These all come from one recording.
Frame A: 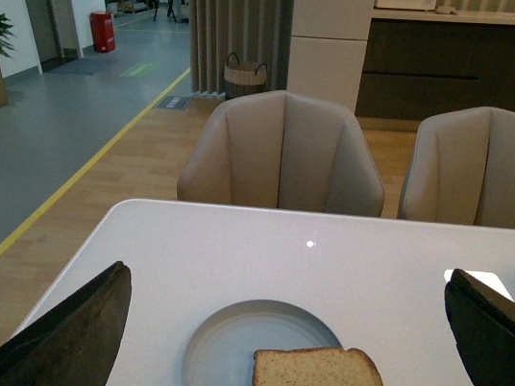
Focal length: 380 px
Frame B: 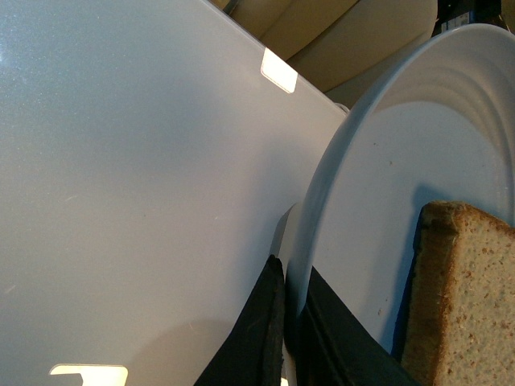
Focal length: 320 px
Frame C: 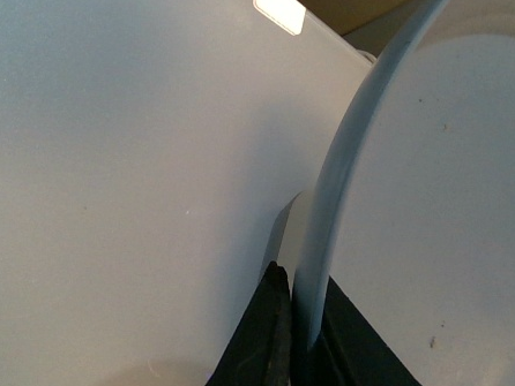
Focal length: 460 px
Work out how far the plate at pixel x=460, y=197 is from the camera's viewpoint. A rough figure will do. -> 14cm.
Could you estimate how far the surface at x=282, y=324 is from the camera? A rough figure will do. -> 8cm.
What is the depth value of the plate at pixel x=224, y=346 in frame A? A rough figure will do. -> 49cm.
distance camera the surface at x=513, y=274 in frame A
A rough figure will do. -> 65cm.
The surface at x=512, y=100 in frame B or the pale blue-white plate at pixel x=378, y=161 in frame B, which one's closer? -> The pale blue-white plate at pixel x=378, y=161 in frame B.
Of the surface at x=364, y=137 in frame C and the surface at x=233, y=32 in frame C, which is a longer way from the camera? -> The surface at x=233, y=32 in frame C.
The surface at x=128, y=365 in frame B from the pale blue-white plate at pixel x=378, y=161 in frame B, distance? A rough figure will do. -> 34cm.
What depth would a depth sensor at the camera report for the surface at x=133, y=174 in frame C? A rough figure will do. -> 40cm.
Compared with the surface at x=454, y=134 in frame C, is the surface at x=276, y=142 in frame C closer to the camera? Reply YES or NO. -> NO.
